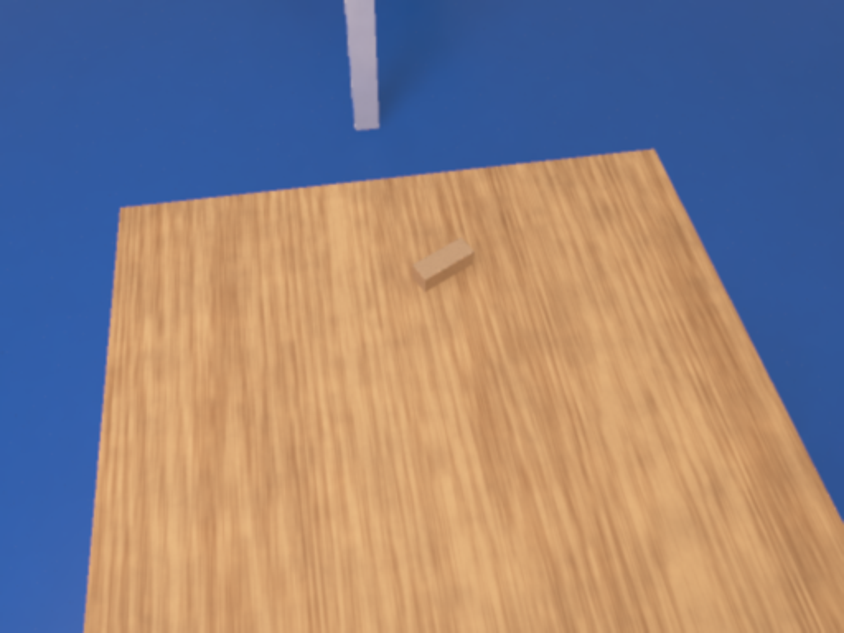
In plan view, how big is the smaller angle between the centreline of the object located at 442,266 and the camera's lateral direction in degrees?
36
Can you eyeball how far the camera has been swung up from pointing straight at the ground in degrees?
32
